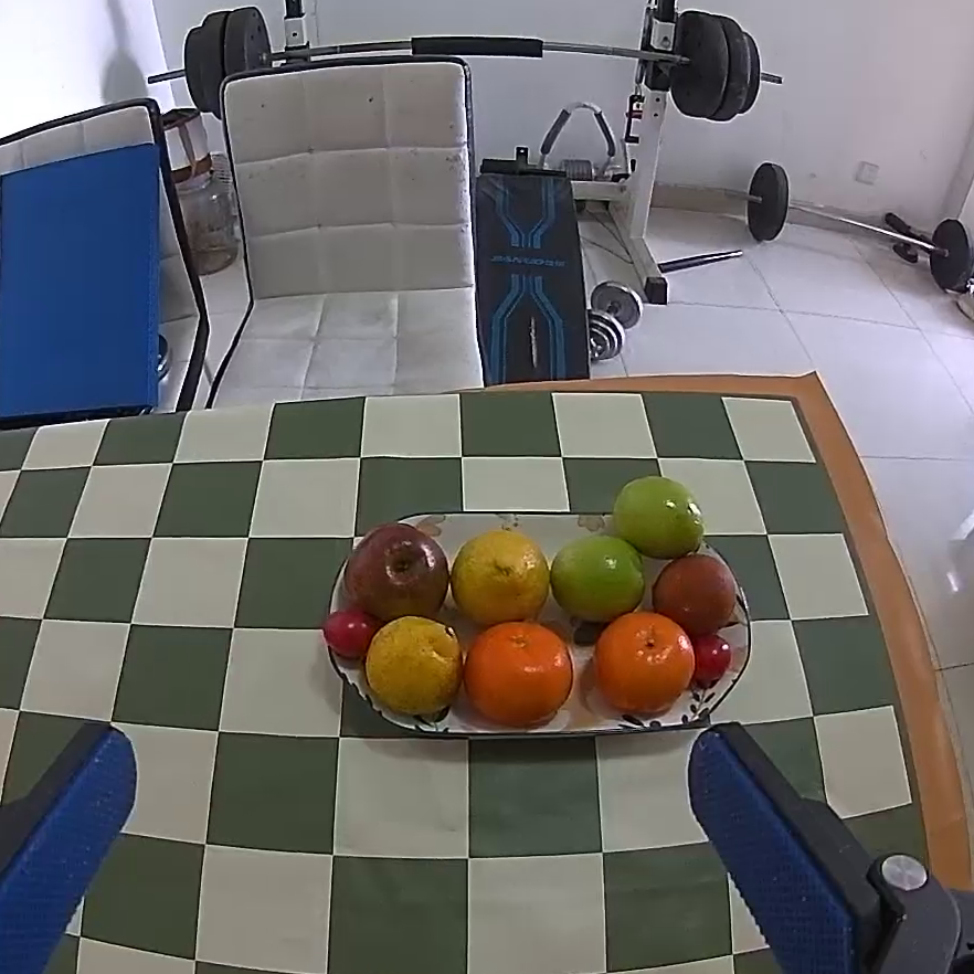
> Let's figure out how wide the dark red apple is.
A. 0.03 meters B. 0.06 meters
B. 0.06 meters
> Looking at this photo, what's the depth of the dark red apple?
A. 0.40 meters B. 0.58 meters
A. 0.40 meters
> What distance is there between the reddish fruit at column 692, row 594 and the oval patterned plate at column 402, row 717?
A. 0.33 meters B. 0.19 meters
B. 0.19 meters
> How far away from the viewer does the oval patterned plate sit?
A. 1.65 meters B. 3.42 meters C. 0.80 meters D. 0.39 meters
D. 0.39 meters
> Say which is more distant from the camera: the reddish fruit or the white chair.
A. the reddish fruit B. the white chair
B. the white chair
